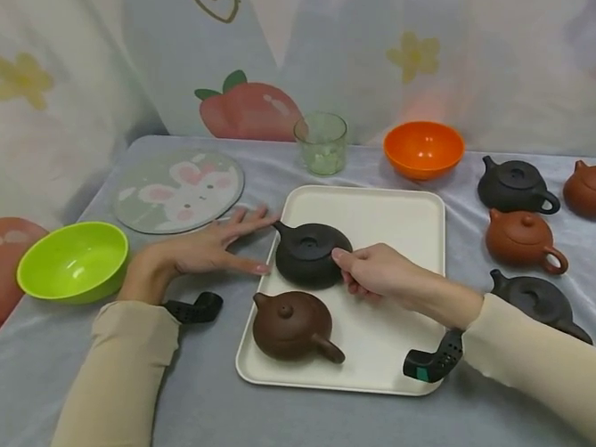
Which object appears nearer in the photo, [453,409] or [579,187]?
[453,409]

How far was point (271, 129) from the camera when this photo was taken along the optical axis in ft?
2.206

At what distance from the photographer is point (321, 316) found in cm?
42.9

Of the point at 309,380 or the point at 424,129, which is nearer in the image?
the point at 309,380

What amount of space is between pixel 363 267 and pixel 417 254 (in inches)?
4.59

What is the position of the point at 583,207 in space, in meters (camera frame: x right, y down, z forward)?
(0.373, -0.026, 0.487)

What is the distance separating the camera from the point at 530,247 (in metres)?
0.435

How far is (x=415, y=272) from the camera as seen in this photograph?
1.222ft

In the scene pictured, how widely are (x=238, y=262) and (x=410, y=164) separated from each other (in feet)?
0.896

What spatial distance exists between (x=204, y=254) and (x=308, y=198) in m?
0.169

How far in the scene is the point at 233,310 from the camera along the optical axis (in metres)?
0.490

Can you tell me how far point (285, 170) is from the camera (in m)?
0.639

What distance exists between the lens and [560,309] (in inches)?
14.97

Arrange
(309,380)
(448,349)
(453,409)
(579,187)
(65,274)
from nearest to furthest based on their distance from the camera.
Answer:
1. (448,349)
2. (453,409)
3. (309,380)
4. (579,187)
5. (65,274)

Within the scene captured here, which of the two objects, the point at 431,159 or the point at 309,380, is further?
the point at 431,159

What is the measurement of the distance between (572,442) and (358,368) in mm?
216

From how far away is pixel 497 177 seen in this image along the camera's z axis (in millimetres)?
513

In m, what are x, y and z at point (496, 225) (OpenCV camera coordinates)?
(0.236, 0.002, 0.463)

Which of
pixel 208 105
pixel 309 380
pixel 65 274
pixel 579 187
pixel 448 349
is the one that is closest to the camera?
pixel 448 349

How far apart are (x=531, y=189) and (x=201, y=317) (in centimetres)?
43.3

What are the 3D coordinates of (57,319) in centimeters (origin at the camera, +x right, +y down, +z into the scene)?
(-26.4, 12.1, 52.7)

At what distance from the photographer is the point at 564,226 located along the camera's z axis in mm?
491

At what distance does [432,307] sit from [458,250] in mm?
166
